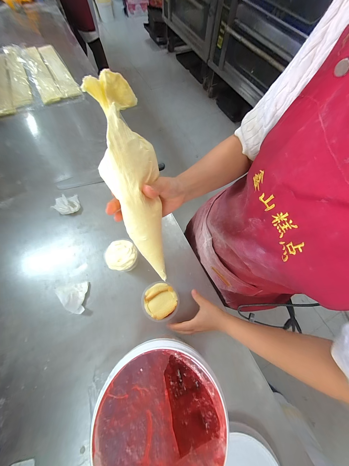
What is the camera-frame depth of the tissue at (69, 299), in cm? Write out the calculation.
Edge pixels: (54, 290), (88, 290)
True size across the line of sight ≈ 9.5 cm
Size in pixels = 88 - 54 = 34 px
Focal length ≈ 160 px
Distance = focal length * true size / size in pixels = 160 * 9.5 / 34 = 44.7 cm
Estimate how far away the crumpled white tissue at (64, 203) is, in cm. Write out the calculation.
Edge pixels: (51, 206), (81, 206)
True size across the line of sight ≈ 10.6 cm
Size in pixels = 81 - 51 = 30 px
Distance = focal length * true size / size in pixels = 160 * 10.6 / 30 = 56.5 cm
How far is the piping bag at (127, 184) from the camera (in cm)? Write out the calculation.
Edge pixels: (109, 69), (162, 280)
True size across the line of sight ≈ 34.4 cm
Size in pixels = sqrt((162 - 109)^2 + (280 - 69)^2) = 218 px
Distance = focal length * true size / size in pixels = 160 * 34.4 / 218 = 25.2 cm
